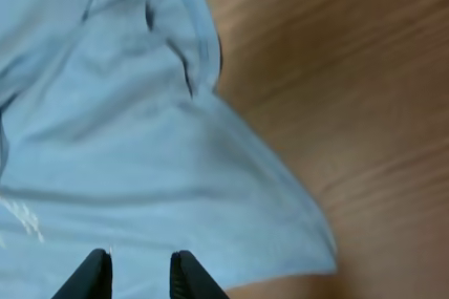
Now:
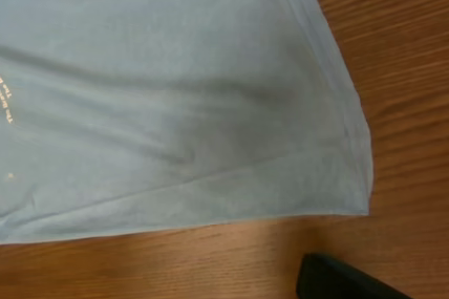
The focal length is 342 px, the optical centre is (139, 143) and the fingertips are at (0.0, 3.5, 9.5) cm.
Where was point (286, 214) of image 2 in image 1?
[274, 276]
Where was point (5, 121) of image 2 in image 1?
[38, 239]
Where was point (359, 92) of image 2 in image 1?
[299, 179]
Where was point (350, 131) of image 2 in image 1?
[303, 207]
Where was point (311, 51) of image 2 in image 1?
[252, 157]
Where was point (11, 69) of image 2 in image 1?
[33, 204]
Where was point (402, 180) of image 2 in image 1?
[360, 236]
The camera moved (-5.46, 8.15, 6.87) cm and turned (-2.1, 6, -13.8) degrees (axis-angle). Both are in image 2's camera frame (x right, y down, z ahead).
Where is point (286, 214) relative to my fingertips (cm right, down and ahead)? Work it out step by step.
Same point in image 1: (274, 276)
Lens distortion: small
Without the rotation = (274, 276) rotated by (2.1, -6, 13.8) degrees = (201, 281)
Shift in x = 201 - 286 = -85 px
Pixels from centre = 201 - 139 = 62 px
Depth = (focal length × move right - pixels from centre × move ahead) / shift = (342 × (-5.46) - 62 × 6.87) / (-85) = (-1867.32 - 425.94) / (-85) = -2293.26 / (-85) = 27.0 cm
Right of the camera ≈ 11.8 cm
Down from the camera ≈ 5.7 cm
From the fingertips = (right, down, depth) - fingertips = (11.8, 5.7, 27.0) - (0.0, 3.5, 9.5) = (11.8, 2.2, 17.5) cm
Would closing now pinch that exact spot? no
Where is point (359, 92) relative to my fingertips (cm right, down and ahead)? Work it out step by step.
Same point in image 1: (299, 179)
Lens distortion: small
Without the rotation = (299, 179) rotated by (2.1, -6, 13.8) degrees = (246, 197)
Shift in x = 246 - 359 = -113 px
Pixels from centre = 246 - 139 = 107 px
Depth = (focal length × move right - pixels from centre × move ahead) / shift = (342 × (-5.46) - 107 × 6.87) / (-113) = (-1867.32 - 735.09) / (-113) = -2602.41 / (-113) = 23.0 cm
Right of the camera ≈ 15.0 cm
Down from the camera ≈ -3.5 cm
From the fingertips = (right, down, depth) - fingertips = (15.0, -3.5, 23.0) - (0.0, 3.5, 9.5) = (15.0, -7.0, 13.5) cm
Would closing now pinch that exact spot? no
